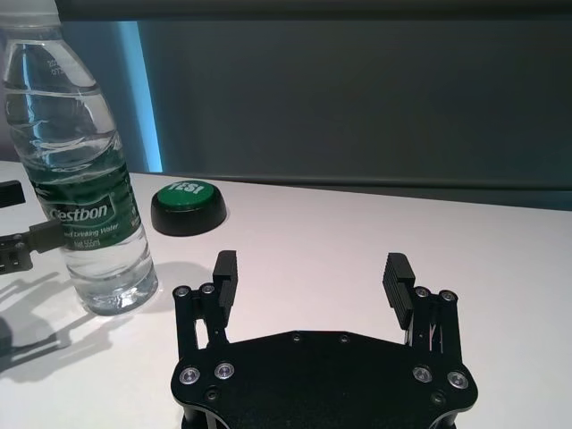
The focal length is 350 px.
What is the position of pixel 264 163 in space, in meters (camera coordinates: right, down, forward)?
(-0.050, -0.118, 0.753)

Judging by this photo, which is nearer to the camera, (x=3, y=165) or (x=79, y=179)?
(x=79, y=179)

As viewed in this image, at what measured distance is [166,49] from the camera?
646 millimetres

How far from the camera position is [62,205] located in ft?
0.75

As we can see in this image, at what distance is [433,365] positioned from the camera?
0.336 ft

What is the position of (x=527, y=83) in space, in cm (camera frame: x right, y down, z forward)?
(42.8, -24.1, 62.3)

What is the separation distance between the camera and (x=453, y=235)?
1.222ft

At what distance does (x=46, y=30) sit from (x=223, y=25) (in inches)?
18.81

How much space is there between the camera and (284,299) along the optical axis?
293 mm

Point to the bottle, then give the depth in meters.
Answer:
(77, 162), 0.218 meters

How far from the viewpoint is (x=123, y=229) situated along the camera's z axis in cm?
25.5

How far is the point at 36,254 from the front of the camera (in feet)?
1.16

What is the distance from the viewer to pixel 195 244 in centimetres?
36.1

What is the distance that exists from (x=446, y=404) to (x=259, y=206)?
1.156ft

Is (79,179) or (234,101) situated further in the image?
(234,101)

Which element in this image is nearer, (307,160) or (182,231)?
(182,231)

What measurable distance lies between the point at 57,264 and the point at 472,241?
0.41 m

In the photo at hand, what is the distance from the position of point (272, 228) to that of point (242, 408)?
30.1 cm
